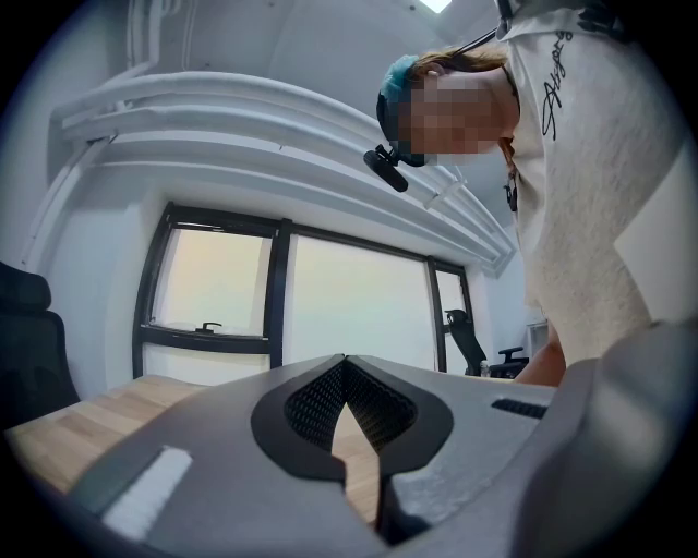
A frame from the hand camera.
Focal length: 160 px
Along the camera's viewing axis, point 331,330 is 1.22 meters out.
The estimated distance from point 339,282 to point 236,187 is 1.01 meters.
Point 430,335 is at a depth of 1.68 meters.
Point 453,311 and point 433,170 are 1.26 meters apart.
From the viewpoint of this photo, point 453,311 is 1.43 meters away.
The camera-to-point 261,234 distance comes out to 1.12 meters.
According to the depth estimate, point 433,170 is 0.97 meters from the camera.
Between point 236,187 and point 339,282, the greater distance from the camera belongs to point 339,282.
